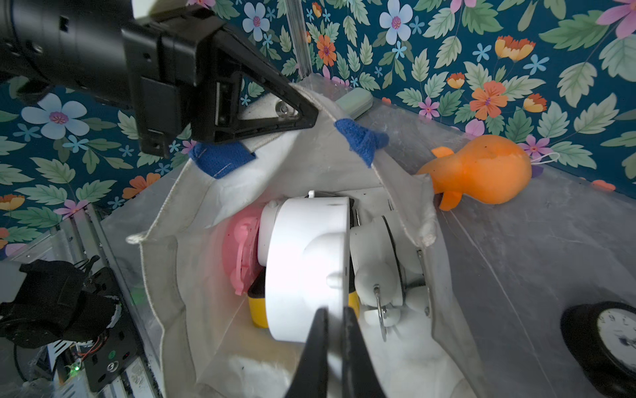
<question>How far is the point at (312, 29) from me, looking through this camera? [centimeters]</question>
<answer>The depth is 70.7 cm.</answer>
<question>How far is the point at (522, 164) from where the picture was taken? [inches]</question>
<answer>I'd say 13.7 in.</answer>
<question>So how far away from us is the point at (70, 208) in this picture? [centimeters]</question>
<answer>It's roughly 54.4 cm from the lens.</answer>
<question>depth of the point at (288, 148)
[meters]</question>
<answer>Roughly 0.190 m from the viewpoint.</answer>
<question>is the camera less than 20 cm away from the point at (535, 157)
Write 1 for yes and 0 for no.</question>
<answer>0</answer>
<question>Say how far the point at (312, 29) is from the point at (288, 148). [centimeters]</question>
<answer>roughly 68.6 cm</answer>
